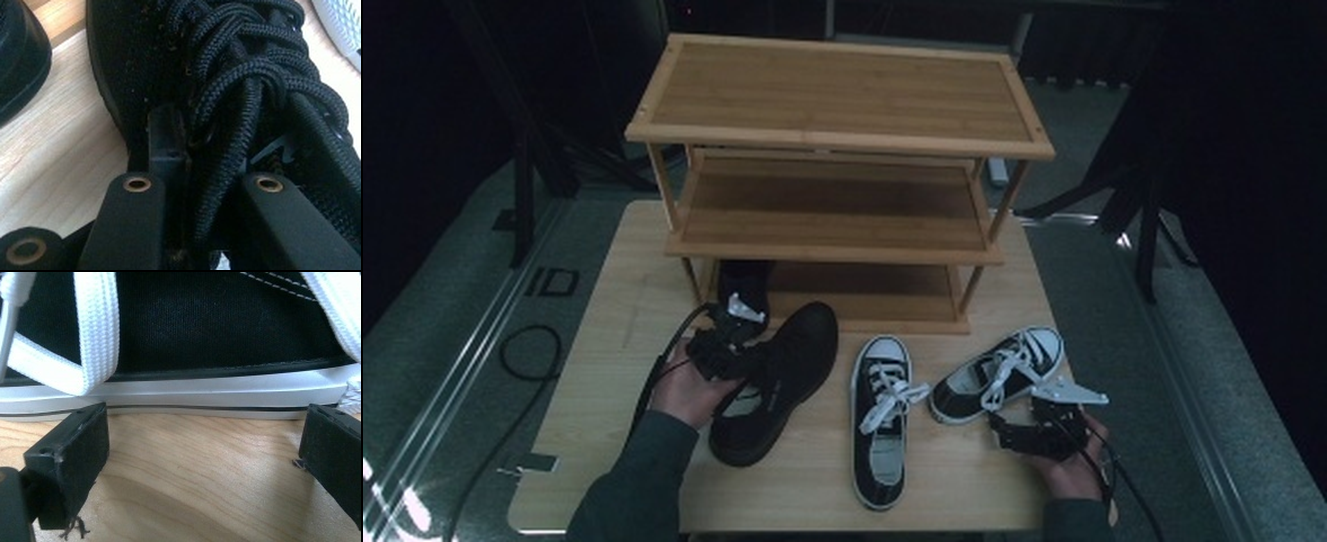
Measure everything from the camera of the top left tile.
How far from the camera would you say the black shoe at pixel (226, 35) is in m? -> 0.10 meters.
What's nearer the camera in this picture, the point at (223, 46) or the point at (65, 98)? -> The point at (223, 46).
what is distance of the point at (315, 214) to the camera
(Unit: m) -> 0.07 meters.
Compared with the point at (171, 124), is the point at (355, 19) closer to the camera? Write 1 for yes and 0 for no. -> 0
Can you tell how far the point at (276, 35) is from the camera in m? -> 0.10 meters.
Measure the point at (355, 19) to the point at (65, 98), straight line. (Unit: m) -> 0.16 meters.
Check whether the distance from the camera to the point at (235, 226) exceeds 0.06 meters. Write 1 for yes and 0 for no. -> 1
